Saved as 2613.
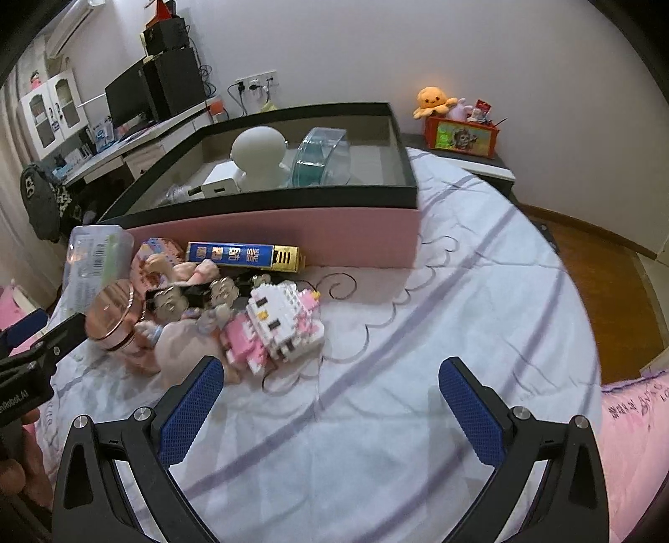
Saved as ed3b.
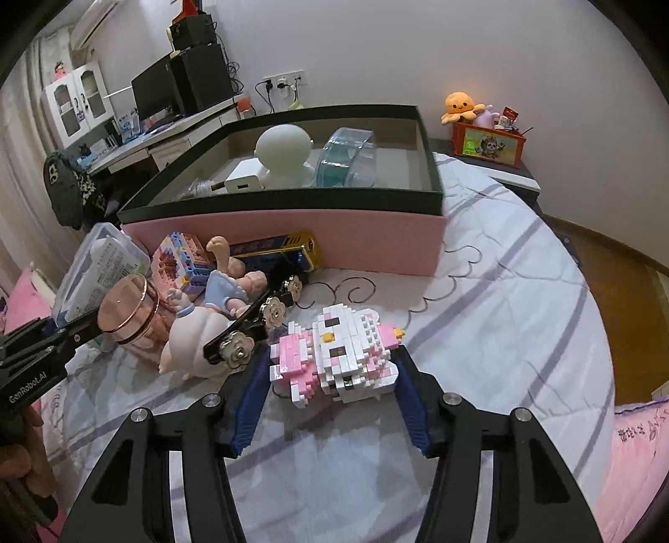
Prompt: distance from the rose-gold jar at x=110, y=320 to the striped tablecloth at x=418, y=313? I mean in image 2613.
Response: It's about 18 cm.

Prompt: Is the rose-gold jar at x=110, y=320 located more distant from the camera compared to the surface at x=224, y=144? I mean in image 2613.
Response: No

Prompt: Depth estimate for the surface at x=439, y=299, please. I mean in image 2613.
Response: Close to 15 cm.

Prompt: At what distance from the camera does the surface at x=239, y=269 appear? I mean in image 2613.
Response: It's about 15 cm away.

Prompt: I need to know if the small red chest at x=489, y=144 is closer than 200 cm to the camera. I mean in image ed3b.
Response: Yes

